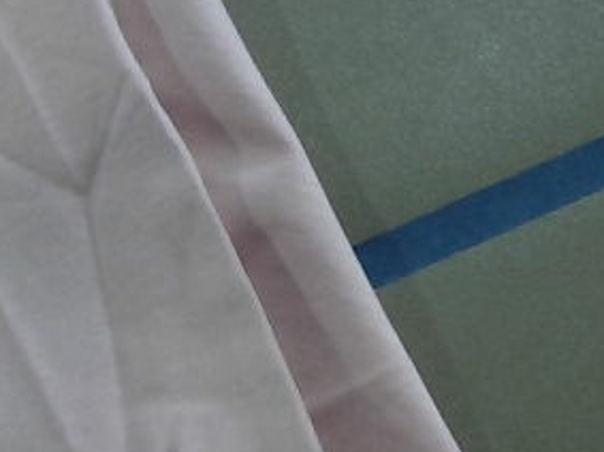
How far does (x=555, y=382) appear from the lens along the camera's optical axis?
177 mm

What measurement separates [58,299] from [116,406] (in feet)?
0.081

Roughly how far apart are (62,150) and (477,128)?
0.083 meters

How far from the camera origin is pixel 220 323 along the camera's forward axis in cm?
18.7

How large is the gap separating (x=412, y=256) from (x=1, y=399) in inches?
3.29

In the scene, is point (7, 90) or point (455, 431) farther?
point (7, 90)

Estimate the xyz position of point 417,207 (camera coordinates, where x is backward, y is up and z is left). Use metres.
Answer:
(-0.194, 0.004, -0.023)

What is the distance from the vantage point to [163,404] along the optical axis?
0.186 m

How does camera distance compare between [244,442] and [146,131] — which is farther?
[146,131]

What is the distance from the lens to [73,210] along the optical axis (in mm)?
202

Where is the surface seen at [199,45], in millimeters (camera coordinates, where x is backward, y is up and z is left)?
(-209, 37, 20)

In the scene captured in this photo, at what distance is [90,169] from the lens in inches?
8.02

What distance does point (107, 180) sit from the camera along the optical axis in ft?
0.662

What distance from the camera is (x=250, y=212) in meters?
0.194

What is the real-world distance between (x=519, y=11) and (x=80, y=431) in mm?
120

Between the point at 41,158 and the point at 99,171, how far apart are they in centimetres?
1.3

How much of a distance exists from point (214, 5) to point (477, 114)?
2.33 inches

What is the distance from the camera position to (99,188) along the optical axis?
202 mm

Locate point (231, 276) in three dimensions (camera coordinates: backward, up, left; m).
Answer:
(-0.188, -0.009, 0.013)

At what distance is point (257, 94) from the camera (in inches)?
7.98
